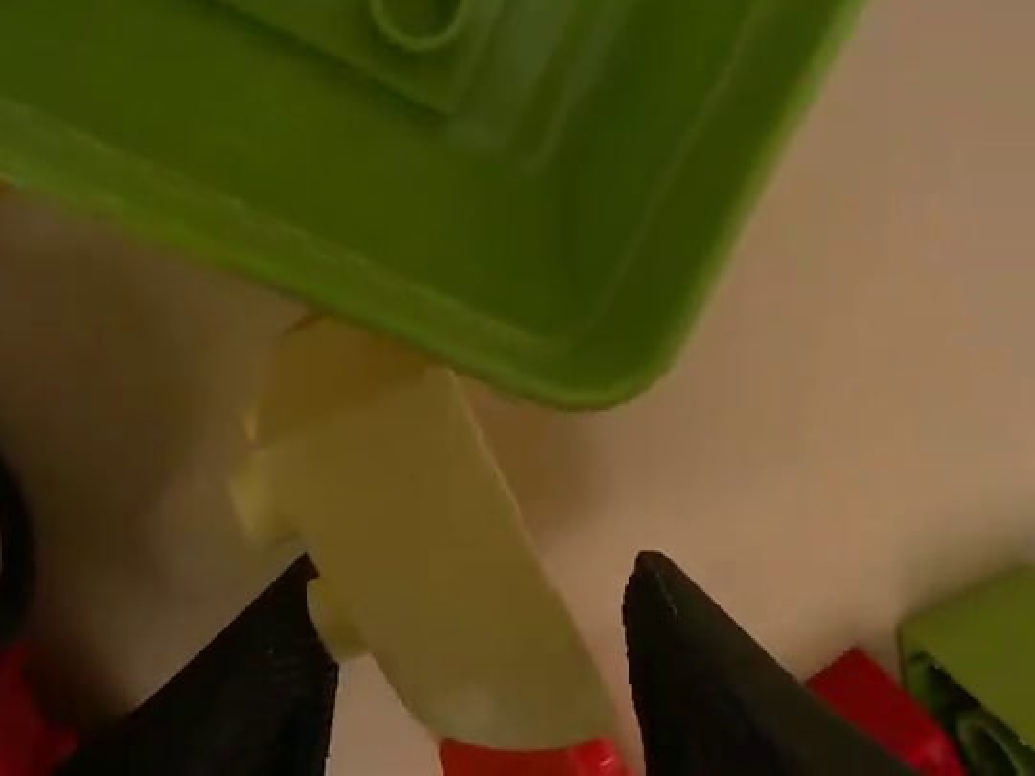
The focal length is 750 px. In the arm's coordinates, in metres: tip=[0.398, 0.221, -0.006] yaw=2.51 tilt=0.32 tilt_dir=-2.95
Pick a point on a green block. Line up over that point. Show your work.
Green block: at (1009, 652)
Where the gripper would land: (480, 594)
Offset right in the picture ≈ 0.089 m
Offset up in the picture ≈ -0.025 m
Picture right, in the arm's axes = (cos(yaw), sin(yaw)) = (cos(2.51), sin(2.51)) = (-0.807, 0.590)
Picture up, in the arm's axes = (-sin(yaw), cos(yaw)) = (-0.590, -0.807)
Move = offset right × picture right + offset up × picture up = 0.089 × (-0.807, 0.590) + (-0.025) × (-0.590, -0.807) = (-0.057, 0.073) m
Goal = tip + move = (0.398, 0.221) + (-0.057, 0.073) = (0.341, 0.294) m
Length of the move = √((-0.057)² + 0.073²) = 0.093 m
Lined up already (within 0.02 m)? 0.093 ≥ 0.02, so no
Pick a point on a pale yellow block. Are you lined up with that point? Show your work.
Pale yellow block: at (420, 547)
Where the gripper would land: (480, 594)
Offset right in the picture ≈ -0.011 m
Offset up in the picture ≈ 0.020 m
Picture right, in the arm's axes = (cos(yaw), sin(yaw)) = (cos(2.51), sin(2.51)) = (-0.807, 0.590)
Picture up, in the arm's axes = (-sin(yaw), cos(yaw)) = (-0.590, -0.807)
Move = offset right × picture right + offset up × picture up = -0.011 × (-0.807, 0.590) + 0.020 × (-0.590, -0.807) = (-0.003, -0.023) m
Goal = tip + move = (0.398, 0.221) + (-0.003, -0.023) = (0.395, 0.198) m
Length of the move = √((-0.003)² + (-0.023)²) = 0.023 m
Lined up (within 0.02 m)? 0.023 ≥ 0.02, so no
